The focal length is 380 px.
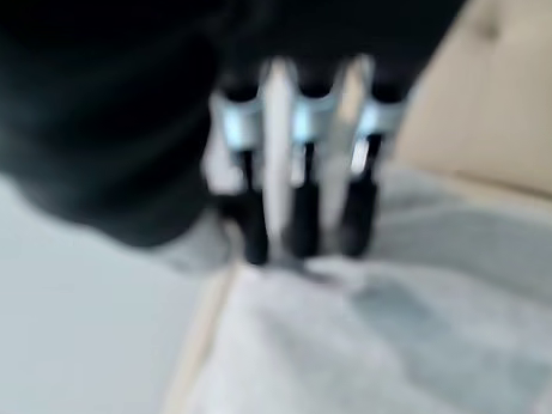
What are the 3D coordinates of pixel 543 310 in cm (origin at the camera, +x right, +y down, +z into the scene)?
(8.1, 3.2, 11.1)

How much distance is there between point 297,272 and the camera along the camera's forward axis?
0.127 meters

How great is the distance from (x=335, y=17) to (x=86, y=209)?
2.23 inches

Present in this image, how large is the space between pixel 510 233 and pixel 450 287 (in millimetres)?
27

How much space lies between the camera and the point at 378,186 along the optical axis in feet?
0.383

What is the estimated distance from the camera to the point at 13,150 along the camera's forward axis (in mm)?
59

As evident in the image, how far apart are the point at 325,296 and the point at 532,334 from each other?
63 millimetres

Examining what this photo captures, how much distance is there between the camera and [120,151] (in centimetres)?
6.4

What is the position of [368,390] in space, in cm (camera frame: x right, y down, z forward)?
(2.7, 5.4, 10.7)

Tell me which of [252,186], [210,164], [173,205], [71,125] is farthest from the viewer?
[210,164]

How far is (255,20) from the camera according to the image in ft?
0.221

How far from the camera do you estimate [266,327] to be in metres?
0.120

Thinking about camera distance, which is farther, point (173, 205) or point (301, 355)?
point (301, 355)

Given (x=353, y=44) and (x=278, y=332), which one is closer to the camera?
(x=353, y=44)

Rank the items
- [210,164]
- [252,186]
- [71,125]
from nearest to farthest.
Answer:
[71,125] < [252,186] < [210,164]

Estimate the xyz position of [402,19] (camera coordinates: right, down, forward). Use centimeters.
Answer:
(2.3, -3.4, 7.3)

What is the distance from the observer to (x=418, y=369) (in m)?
0.108

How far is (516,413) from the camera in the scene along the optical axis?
0.099 meters

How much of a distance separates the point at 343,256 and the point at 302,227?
1.8cm

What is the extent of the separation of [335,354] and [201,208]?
6.2 cm

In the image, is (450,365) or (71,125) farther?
(450,365)

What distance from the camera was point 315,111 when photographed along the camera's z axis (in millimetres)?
99

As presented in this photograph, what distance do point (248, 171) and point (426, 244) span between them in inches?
2.54
